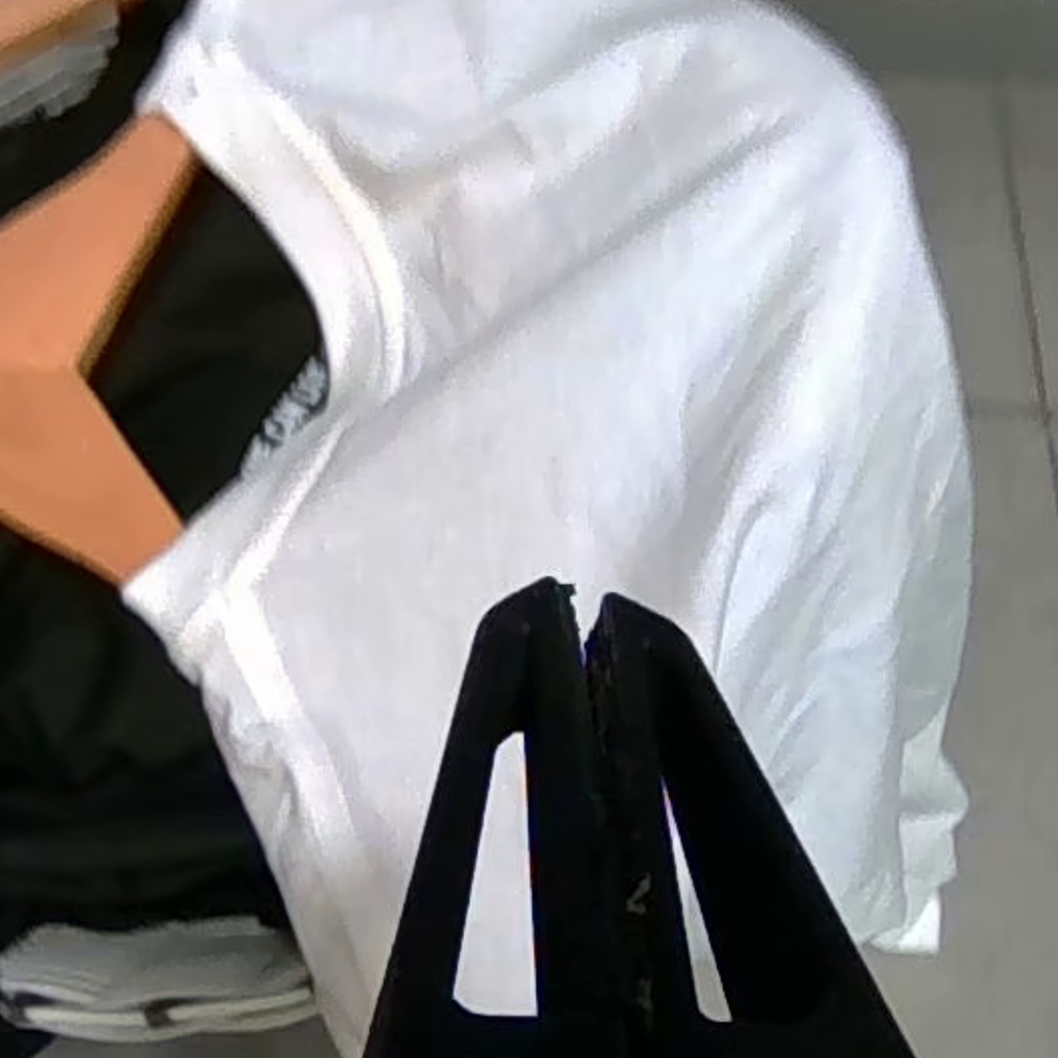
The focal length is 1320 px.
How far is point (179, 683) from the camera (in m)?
0.342
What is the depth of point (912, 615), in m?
0.332
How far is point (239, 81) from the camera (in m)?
0.360
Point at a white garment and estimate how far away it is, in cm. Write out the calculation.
Pixel: (551, 147)
Edges: (219, 499), (968, 499)
Apparent size = 968 - 219 = 749 px
Actual size ~ 18.9 cm
Depth = focal length * actual size / apparent size = 1320 * 18.9 / 749 = 33.3 cm
